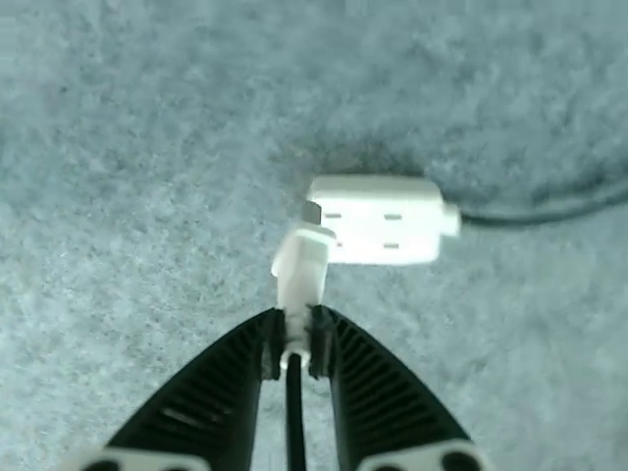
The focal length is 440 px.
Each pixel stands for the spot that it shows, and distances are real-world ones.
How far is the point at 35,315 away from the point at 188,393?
0.541 feet

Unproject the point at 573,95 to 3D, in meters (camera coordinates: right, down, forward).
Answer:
(0.089, -0.050, 0.159)

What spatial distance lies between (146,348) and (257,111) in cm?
13.0

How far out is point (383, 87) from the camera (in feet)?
0.527

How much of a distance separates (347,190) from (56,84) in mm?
115

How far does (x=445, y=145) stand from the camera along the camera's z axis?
0.168 metres

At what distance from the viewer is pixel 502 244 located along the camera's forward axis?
0.184 metres

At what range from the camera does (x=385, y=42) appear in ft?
0.506

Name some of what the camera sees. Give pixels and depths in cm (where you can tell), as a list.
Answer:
- white outlet block [378, 218]: 16.5 cm
- white two-prong plug [299, 269]

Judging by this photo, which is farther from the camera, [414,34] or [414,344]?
[414,344]

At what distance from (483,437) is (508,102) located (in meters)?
0.168

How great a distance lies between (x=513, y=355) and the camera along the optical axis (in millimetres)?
207

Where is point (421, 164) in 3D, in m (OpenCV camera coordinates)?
(0.037, -0.028, 0.172)

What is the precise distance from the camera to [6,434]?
0.824ft

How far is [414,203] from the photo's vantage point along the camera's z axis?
162mm

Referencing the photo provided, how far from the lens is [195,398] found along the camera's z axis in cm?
8.8

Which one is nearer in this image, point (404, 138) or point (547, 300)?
point (404, 138)

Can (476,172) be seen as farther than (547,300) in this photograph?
No
